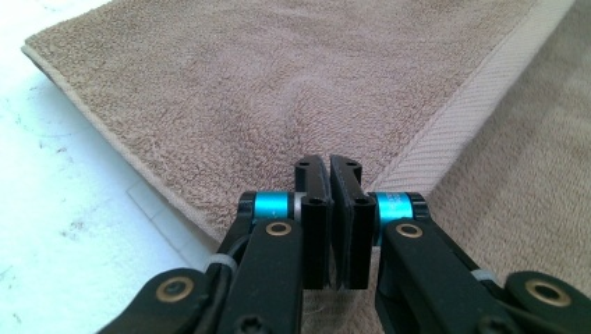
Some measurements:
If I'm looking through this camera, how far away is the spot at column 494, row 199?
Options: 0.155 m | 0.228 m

0.155 m

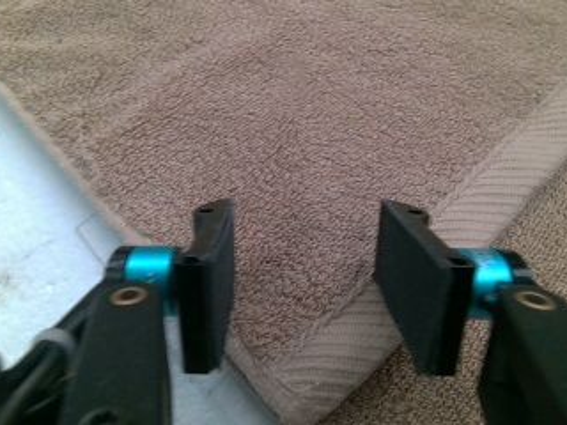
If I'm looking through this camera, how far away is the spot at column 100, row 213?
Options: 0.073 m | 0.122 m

0.122 m

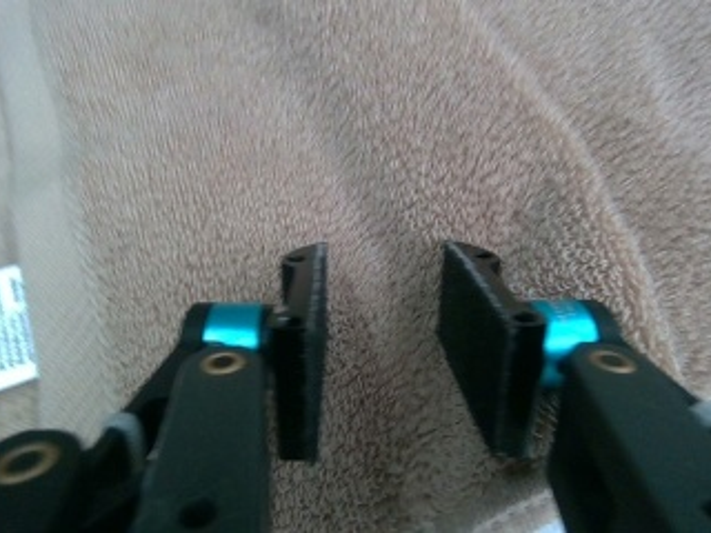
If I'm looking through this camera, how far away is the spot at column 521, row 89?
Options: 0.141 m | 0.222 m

0.141 m

